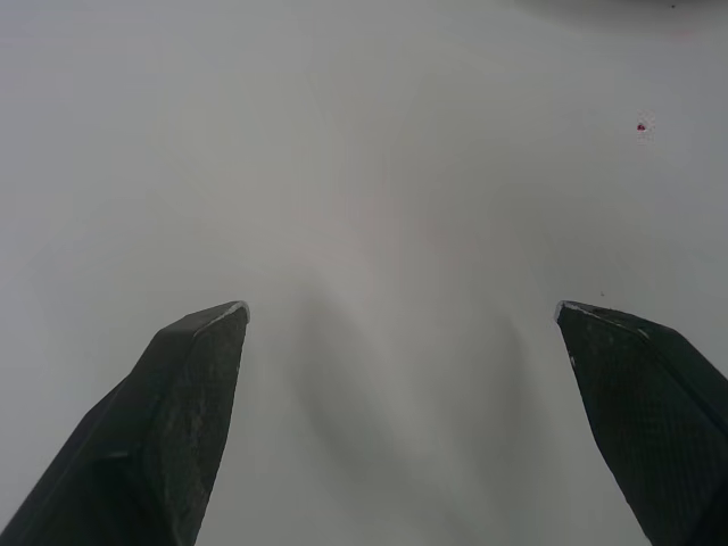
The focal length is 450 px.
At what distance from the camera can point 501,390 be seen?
0.118 meters

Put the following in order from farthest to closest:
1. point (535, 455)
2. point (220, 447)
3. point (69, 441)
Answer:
point (535, 455) → point (220, 447) → point (69, 441)

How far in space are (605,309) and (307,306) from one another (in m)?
0.077

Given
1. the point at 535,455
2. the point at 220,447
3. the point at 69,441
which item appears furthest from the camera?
the point at 535,455

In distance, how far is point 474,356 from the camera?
0.398 ft

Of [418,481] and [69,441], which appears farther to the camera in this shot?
[418,481]

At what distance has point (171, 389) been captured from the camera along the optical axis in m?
0.062

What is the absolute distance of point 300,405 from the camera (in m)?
0.126

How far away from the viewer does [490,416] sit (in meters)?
0.118

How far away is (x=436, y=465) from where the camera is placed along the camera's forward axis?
11.8 centimetres

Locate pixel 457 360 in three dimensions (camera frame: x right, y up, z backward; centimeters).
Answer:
(2.5, -2.3, -12.2)

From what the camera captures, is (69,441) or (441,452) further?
(441,452)

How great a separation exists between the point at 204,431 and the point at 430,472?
0.223 feet

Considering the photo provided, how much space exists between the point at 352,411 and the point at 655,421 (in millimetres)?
76

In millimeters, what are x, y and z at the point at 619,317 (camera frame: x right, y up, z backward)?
(47, -8, -82)

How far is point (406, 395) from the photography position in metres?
0.123

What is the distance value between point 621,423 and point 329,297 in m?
0.079

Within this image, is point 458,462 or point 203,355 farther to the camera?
point 458,462

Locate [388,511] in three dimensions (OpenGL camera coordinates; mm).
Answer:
(6, -63, -118)

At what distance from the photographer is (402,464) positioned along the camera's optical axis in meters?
0.120

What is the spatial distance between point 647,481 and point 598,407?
1.5 cm

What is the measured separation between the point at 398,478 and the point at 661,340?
7.6 cm

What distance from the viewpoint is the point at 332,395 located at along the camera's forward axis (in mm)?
126
